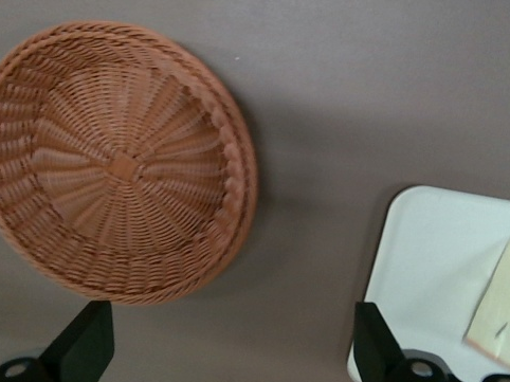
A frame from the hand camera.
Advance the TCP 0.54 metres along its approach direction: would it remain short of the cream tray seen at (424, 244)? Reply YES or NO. NO
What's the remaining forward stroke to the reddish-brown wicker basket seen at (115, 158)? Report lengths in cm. About 29.1 centimetres, forward only.
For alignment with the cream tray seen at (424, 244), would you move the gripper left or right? Easy: right.
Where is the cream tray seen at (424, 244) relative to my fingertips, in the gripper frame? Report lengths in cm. It's 18.9 centimetres to the right, 7.3 centimetres down and 28.2 centimetres forward in the gripper's frame.
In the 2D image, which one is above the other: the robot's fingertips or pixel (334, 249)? In the 2D image, pixel (334, 249) is above the robot's fingertips.
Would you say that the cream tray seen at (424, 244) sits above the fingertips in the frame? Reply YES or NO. YES.
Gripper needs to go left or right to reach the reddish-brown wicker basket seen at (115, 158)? Left!
